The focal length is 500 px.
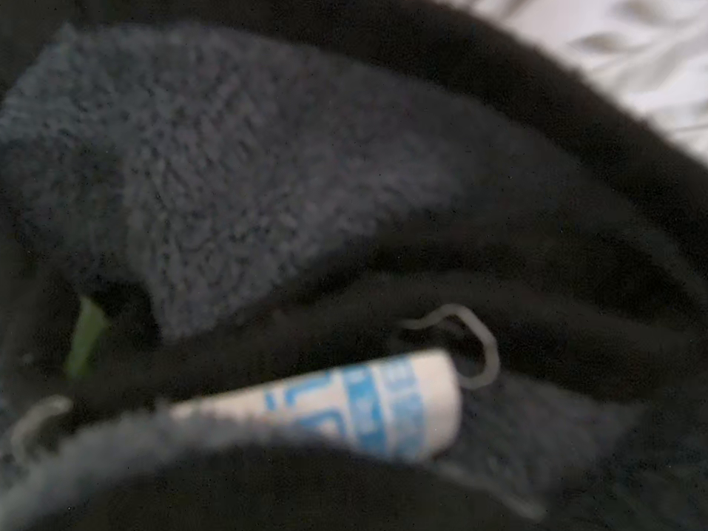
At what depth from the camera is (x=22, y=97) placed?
2.76 inches

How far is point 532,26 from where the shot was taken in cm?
8.4

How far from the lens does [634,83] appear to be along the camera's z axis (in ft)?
0.298

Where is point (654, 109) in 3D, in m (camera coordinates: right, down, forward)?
(0.049, -0.024, 0.093)

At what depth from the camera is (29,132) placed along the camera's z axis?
0.234 feet

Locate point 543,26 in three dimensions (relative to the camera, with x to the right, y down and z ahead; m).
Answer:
(0.028, -0.035, 0.084)

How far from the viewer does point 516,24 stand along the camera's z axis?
0.272 feet

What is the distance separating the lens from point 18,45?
0.068 m

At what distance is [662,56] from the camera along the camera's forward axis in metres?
0.090

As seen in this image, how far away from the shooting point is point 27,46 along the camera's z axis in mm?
68

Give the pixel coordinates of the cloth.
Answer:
(255, 177)
